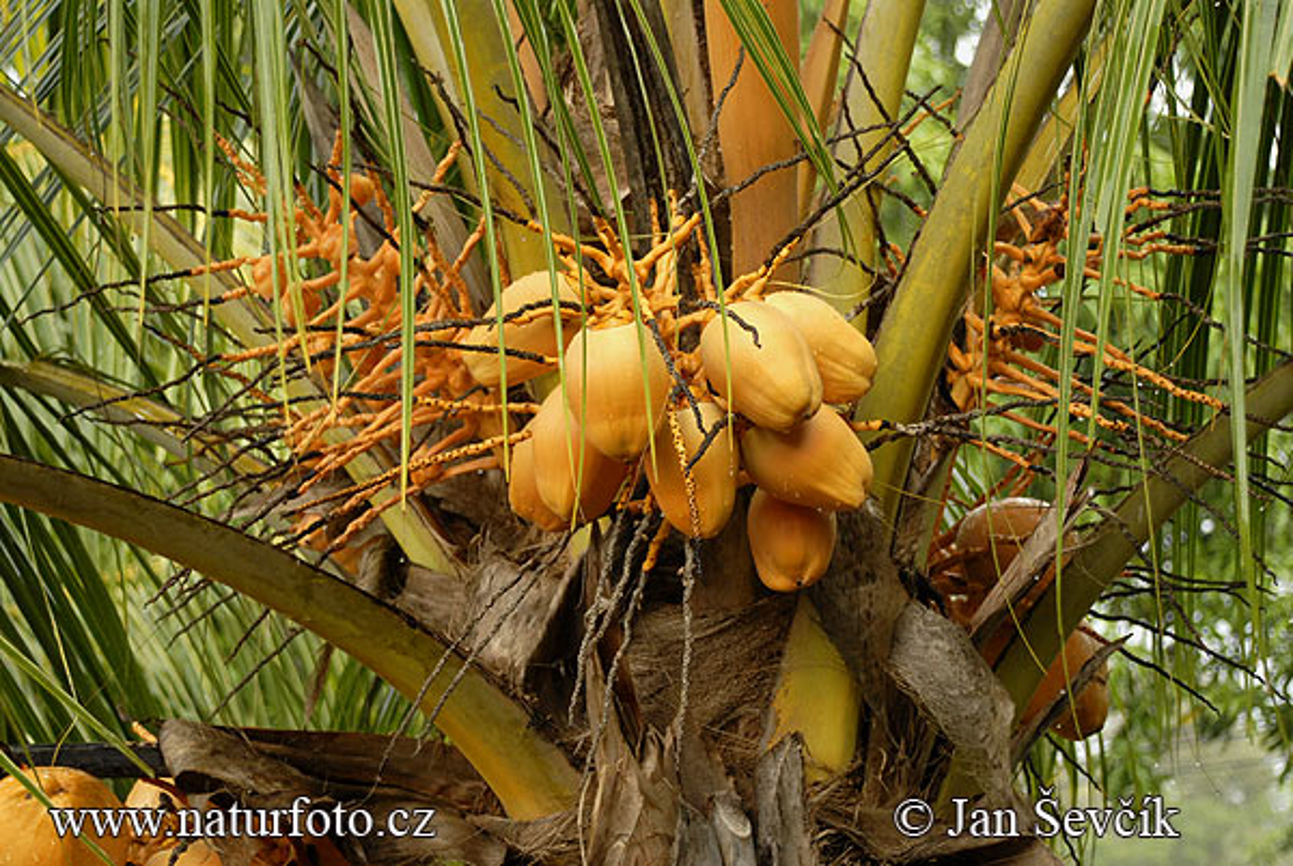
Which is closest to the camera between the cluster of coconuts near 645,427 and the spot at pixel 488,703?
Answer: the cluster of coconuts near 645,427
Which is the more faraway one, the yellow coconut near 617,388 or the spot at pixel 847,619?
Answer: the spot at pixel 847,619
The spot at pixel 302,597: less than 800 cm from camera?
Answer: yes
